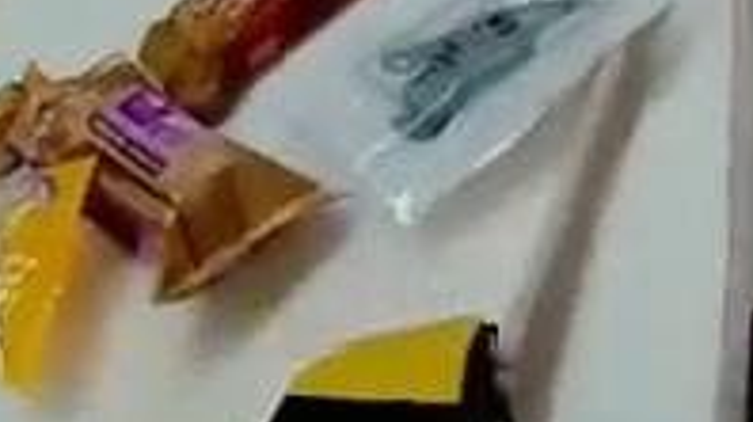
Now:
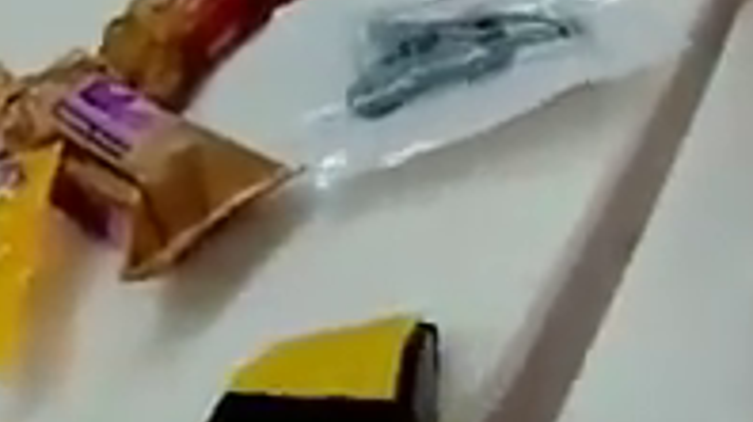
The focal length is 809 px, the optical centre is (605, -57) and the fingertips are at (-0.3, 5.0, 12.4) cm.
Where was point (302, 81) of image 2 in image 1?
[346, 97]
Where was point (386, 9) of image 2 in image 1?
[436, 22]
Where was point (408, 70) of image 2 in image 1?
[456, 87]
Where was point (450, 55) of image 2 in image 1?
[500, 72]
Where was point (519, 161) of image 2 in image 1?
[560, 182]
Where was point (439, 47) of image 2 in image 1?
[489, 64]
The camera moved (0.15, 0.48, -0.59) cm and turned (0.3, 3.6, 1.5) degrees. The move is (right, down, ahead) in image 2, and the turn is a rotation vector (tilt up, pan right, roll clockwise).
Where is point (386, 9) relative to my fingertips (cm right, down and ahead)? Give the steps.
Same point in image 1: (436, 22)
Lens distortion: small
Without the rotation = (436, 22) rotated by (-0.3, -3.6, -1.5) degrees = (384, 33)
Disparity in y = 33 - 9 = 24 px
Pixels from centre = 33 - (-57) = 90 px
Depth = (focal length · move down - pixels from centre · move ahead) / disparity = (809 · 0.48 - 90 · (-0.59)) / 24 = (388.32 - (-53.1)) / 24 = 441.42 / 24 = 18.4 cm
Right of the camera = (x - centre x) · depth / focal length = (386 - 605) · 18.4 / 809 = -5.0 cm
Down from the camera = (y - centre y) · depth / focal length = (9 - (-57)) · 18.4 / 809 = 1.5 cm
Offset = (right, down, depth) - fingertips = (-5.0, 1.5, 18.4) - (-0.3, 5.0, 12.4) = (-4.7, -3.5, 6.0) cm
Between the fingers? no
